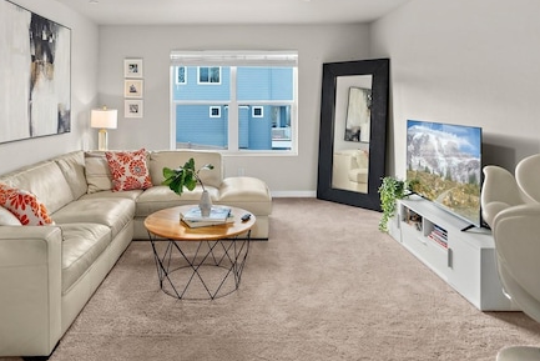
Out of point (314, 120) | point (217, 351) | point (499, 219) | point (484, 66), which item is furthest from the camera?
point (314, 120)

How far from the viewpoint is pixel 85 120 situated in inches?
249

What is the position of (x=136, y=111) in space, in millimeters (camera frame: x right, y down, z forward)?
(-1907, -978, 7023)

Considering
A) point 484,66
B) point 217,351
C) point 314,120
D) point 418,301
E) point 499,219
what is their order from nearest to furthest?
point 499,219, point 217,351, point 418,301, point 484,66, point 314,120

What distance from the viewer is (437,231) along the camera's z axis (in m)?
4.10

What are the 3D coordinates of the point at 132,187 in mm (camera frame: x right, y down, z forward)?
(-1431, 78, 5113)

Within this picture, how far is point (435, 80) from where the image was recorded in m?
5.06

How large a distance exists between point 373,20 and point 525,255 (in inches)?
225

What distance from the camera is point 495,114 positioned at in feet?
13.0

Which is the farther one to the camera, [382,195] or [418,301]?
[382,195]

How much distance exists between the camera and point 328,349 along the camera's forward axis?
8.52ft

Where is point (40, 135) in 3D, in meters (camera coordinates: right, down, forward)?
(-2.23, -0.44, 4.72)

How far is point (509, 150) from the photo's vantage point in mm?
3741

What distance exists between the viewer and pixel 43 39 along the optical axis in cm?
469

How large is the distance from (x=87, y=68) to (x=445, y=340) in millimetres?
5438

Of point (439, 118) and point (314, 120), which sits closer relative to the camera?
point (439, 118)

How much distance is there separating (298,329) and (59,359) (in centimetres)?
129

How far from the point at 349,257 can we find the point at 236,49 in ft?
12.6

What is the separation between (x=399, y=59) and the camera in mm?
6020

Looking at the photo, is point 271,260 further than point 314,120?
No

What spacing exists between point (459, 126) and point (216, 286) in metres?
2.25

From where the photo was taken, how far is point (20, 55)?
4206 millimetres

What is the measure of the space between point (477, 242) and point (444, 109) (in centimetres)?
196
